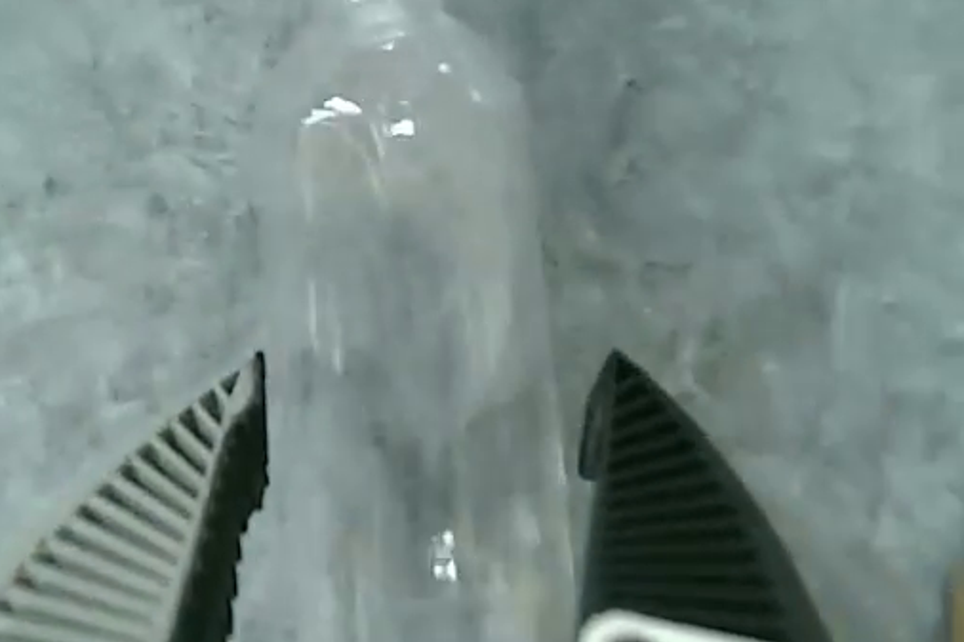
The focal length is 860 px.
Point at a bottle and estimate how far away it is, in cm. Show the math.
Position in the image: (414, 412)
Endpoints: (265, 346), (545, 312)
Size in pixels = sqrt((545 - 265)**2 + (346 - 312)**2) = 282 px
True size ~ 4.6 cm
Distance = focal length * true size / size in pixels = 860 * 4.6 / 282 = 14.0 cm
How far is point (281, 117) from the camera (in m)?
0.140
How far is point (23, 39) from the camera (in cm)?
14.1
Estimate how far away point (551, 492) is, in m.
0.138
